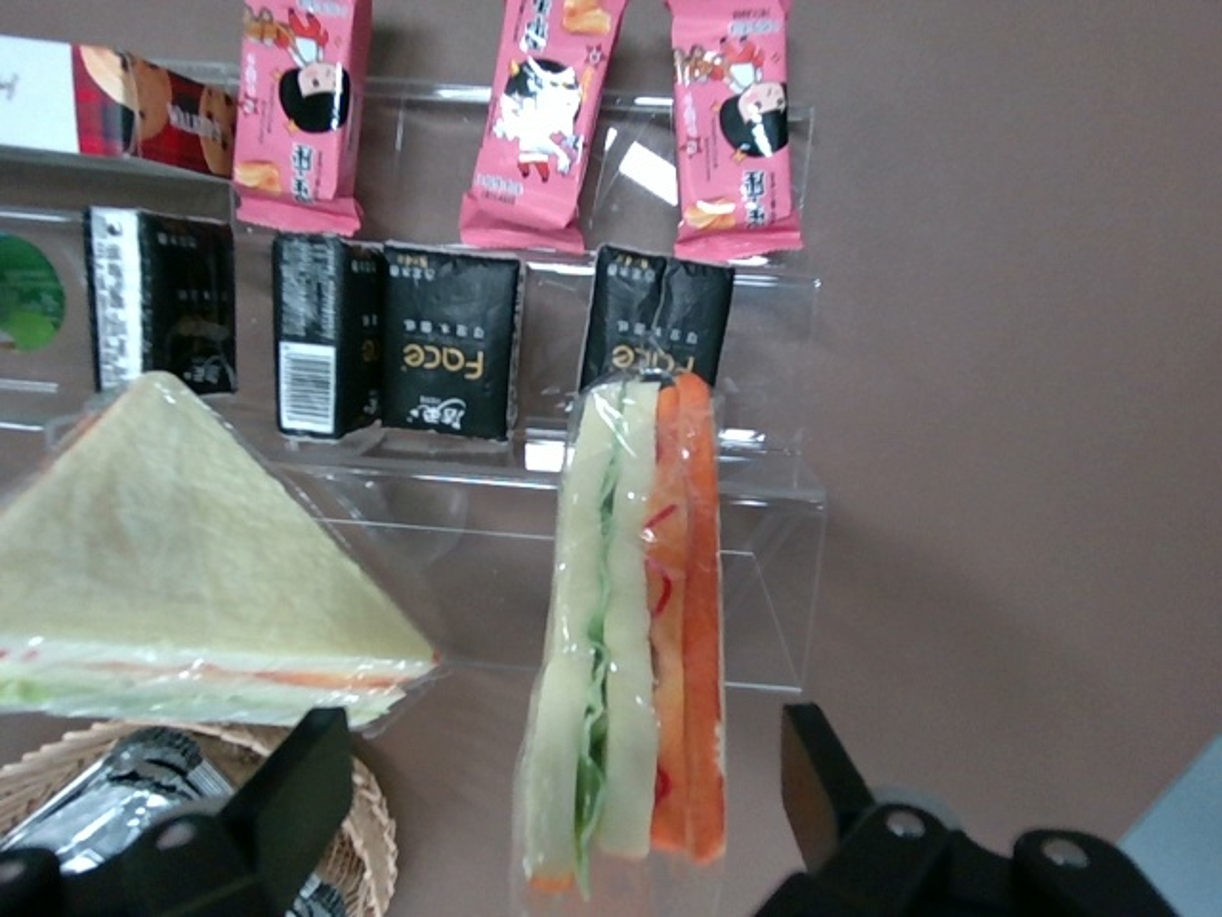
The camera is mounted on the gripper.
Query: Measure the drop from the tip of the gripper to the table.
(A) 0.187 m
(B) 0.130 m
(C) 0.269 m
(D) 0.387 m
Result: C
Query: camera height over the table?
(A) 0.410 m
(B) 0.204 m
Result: A
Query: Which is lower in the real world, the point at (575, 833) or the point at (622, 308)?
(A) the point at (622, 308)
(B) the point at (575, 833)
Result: A
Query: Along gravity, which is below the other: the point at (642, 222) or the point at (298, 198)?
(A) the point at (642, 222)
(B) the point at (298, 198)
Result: A
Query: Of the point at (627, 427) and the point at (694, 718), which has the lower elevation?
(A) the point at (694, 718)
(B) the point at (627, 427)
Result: B
